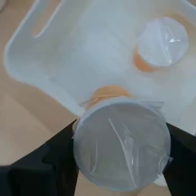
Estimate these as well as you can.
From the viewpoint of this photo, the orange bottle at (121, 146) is 8.1 centimetres away.
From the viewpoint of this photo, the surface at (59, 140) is 7.9 centimetres away.
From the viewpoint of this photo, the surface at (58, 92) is 23.6 centimetres away.
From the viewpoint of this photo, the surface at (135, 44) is 22.3 centimetres away.
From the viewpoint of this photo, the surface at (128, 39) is 22.4 centimetres away.
